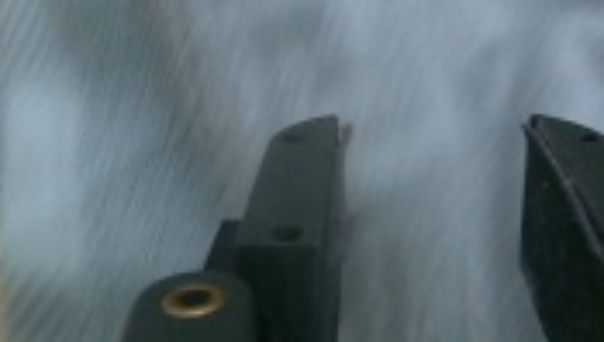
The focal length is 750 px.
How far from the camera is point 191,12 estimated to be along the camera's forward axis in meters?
0.161

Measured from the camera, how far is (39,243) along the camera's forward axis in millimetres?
141

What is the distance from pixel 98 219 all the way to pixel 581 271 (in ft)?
0.326

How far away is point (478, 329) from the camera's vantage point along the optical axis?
0.459 feet

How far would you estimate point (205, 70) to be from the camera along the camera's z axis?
0.521ft

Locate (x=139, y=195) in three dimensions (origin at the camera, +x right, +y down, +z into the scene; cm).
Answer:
(-3.3, 0.5, 15.6)

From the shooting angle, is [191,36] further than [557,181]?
Yes

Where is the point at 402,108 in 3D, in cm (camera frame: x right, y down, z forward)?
(2.4, -1.5, 17.4)

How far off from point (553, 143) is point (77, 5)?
11.7 centimetres

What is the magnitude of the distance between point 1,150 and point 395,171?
0.082m

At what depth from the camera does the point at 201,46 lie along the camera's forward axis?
160 mm

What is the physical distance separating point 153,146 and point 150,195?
0.012 meters

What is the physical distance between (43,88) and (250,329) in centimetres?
11.6

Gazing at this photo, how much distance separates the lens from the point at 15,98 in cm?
16.2

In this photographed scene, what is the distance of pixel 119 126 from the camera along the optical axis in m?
0.164

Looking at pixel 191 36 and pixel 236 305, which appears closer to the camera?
pixel 236 305

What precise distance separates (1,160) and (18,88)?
1.8 centimetres

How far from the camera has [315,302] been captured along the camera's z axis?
0.076 metres

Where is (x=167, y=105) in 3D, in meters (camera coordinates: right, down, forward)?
(-0.029, -0.014, 0.164)

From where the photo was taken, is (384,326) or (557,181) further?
(384,326)

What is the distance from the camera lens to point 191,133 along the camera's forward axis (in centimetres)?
16.1
